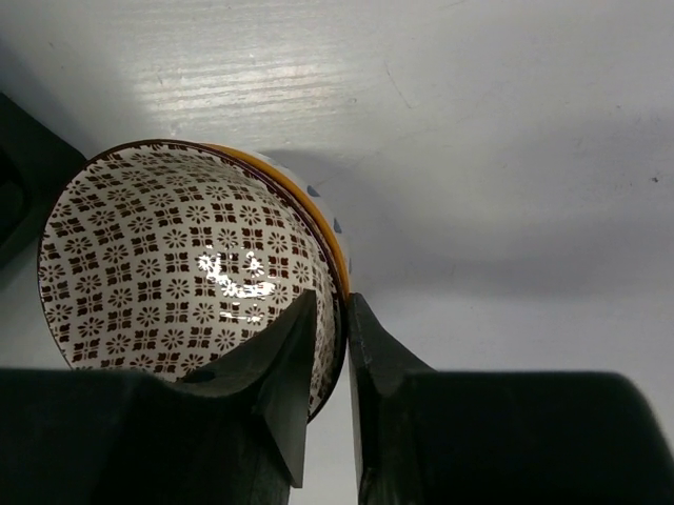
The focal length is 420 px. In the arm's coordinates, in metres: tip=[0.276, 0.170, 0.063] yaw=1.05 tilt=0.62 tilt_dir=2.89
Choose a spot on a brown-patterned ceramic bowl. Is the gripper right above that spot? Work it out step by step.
Brown-patterned ceramic bowl: at (176, 249)
Going straight down, the gripper lands at: (356, 258)
Gap right in the picture: about -0.073 m
Gap up in the picture: about 0.011 m
Picture right, in the arm's axes = (cos(yaw), sin(yaw)) = (cos(1.05), sin(1.05)) = (0.498, 0.867)
Picture up, in the arm's axes = (-sin(yaw), cos(yaw)) = (-0.867, 0.498)
Move = gap right * picture right + gap up * picture up = -0.073 * (0.498, 0.867) + 0.011 * (-0.867, 0.498) = (-0.046, -0.058) m
Target = tip + move = (0.276, 0.170) + (-0.046, -0.058) = (0.230, 0.112) m
Distance to move = sqrt((-0.046)^2 + (-0.058)^2) = 0.074 m
Lined up (within 0.02 m)? 0.074 >= 0.02, so no
